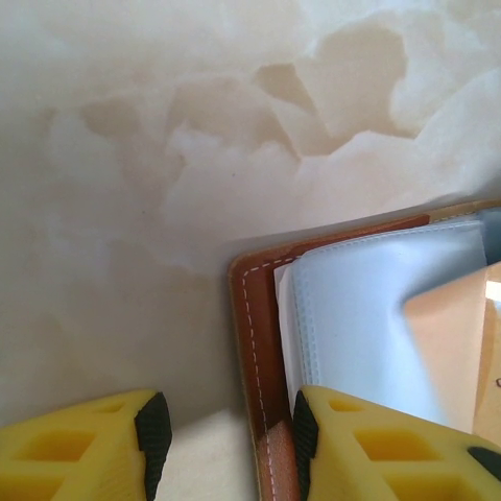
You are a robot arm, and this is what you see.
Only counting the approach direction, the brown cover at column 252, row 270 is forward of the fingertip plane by 1 cm.
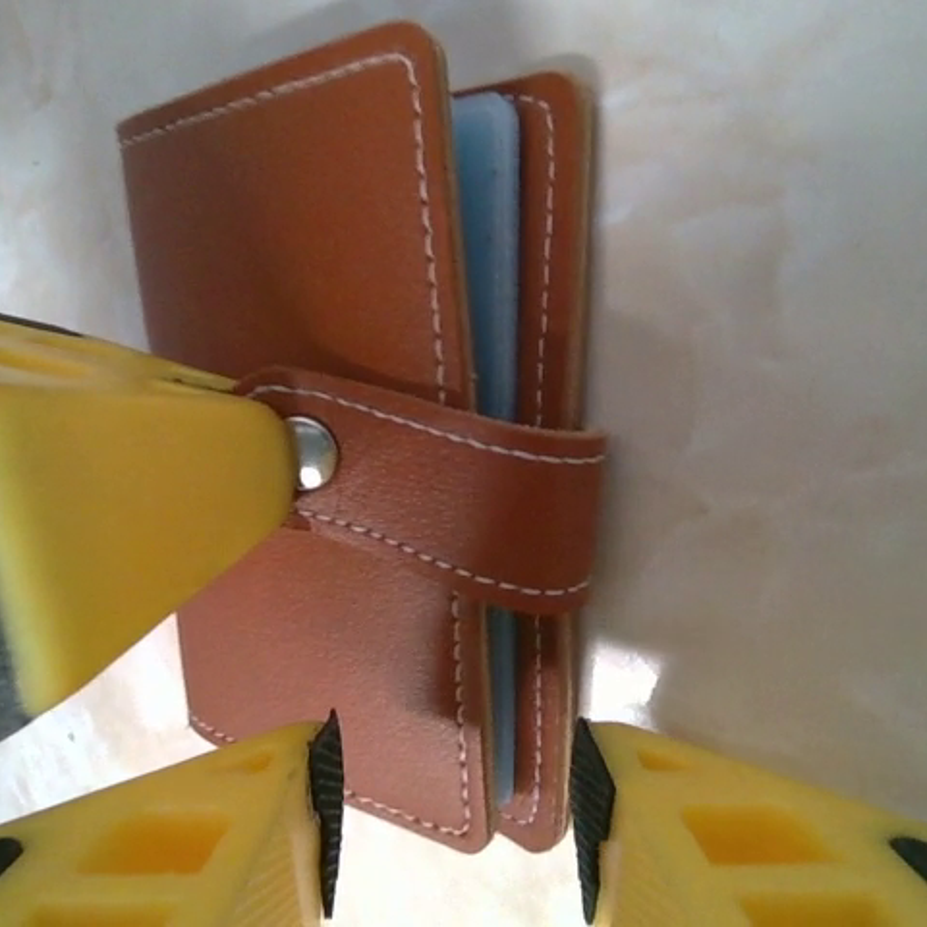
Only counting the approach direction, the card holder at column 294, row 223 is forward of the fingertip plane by 3 cm.
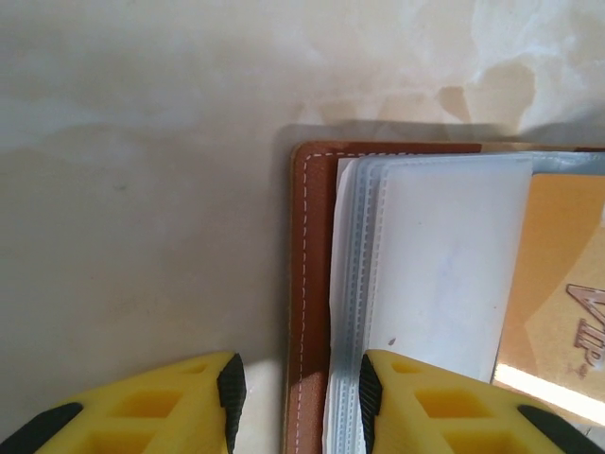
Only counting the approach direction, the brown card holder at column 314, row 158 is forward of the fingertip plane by 1 cm.
